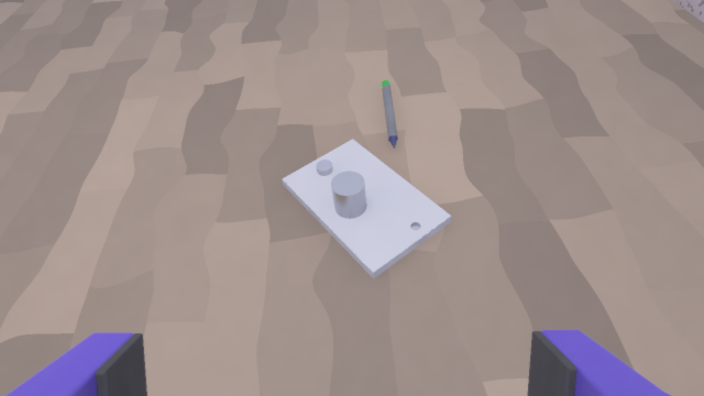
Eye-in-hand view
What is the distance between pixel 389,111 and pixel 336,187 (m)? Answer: 0.15 meters
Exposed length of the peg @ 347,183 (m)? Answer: 0.03 meters
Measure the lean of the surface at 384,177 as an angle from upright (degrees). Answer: 90°
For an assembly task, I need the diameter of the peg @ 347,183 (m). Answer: 0.03 meters
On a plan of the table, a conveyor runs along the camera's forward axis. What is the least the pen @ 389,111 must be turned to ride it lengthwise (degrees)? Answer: 4°
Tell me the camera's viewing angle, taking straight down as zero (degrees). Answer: 42°
